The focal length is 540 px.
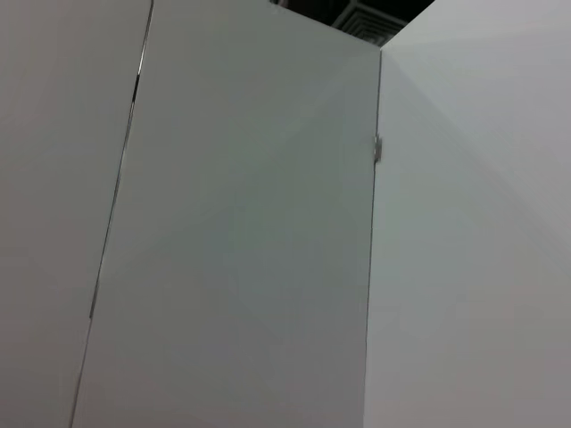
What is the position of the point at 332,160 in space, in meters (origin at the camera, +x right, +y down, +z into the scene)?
(0.068, -0.092, 0.894)

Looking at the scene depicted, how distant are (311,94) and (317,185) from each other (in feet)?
0.523

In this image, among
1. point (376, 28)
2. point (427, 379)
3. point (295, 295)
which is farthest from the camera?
point (376, 28)

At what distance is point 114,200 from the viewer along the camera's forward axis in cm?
71.7

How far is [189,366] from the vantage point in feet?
2.332

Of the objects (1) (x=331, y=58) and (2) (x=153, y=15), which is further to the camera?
(1) (x=331, y=58)

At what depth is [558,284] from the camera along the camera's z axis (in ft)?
1.836

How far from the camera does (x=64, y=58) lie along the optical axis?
731 mm

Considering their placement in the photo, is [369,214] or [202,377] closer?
[202,377]

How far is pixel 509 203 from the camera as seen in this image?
2.109 ft

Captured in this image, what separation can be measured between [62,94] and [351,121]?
0.458 m

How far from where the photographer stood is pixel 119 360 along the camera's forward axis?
0.674 m

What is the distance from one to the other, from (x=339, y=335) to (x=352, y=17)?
111.00 inches

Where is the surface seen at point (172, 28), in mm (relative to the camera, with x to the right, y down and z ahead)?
(-179, -281, 818)

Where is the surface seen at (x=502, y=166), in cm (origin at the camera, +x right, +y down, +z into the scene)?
(25.9, -6.0, 66.7)

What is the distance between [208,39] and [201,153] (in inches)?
7.46

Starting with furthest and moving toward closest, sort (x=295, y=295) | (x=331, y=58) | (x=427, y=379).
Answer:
(x=331, y=58)
(x=295, y=295)
(x=427, y=379)

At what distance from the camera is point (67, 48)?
0.736 metres

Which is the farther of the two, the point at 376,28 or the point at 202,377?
the point at 376,28

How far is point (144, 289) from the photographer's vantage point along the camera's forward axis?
0.708m

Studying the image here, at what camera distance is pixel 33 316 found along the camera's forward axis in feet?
2.108

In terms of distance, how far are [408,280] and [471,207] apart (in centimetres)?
14.7

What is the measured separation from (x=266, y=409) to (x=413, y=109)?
510mm
